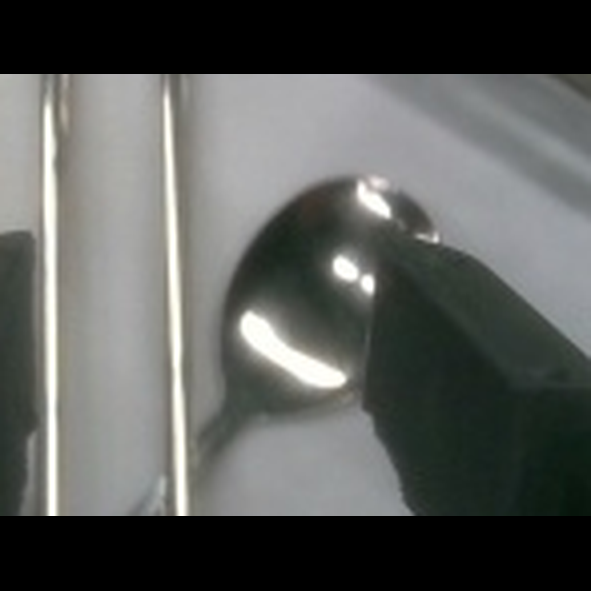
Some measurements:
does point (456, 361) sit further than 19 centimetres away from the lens no
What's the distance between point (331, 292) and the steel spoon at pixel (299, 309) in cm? around 0.7 centimetres
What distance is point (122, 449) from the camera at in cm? around 17.1 centimetres
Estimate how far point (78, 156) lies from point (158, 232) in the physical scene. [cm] around 2.7 centimetres
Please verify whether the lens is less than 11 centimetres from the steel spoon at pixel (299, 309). no
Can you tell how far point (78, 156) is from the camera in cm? around 19.1 centimetres
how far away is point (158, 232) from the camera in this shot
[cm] around 18.6 centimetres
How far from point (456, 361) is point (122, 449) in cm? around 10.2 centimetres
